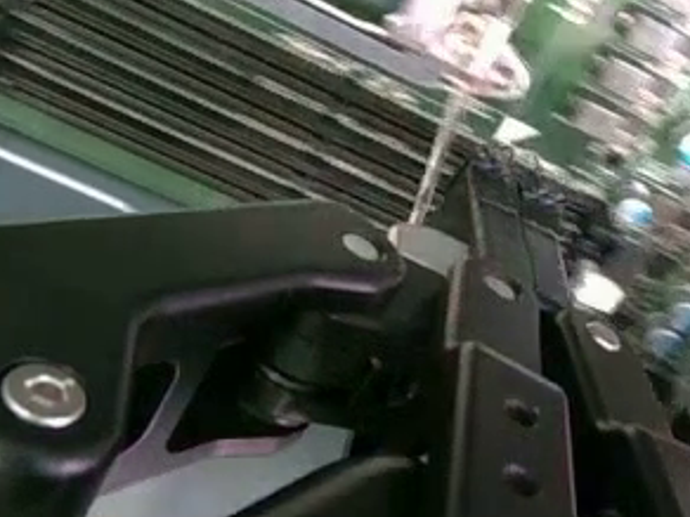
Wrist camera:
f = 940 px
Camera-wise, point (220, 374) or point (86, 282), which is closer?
point (86, 282)

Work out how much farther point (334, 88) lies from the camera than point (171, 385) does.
0.110 m

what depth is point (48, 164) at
0.218 m

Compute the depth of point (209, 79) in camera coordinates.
0.207 m

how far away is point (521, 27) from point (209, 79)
0.068 m

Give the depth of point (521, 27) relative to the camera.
0.195 m

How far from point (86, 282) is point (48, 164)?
0.141 m

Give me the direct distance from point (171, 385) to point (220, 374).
0.014 m

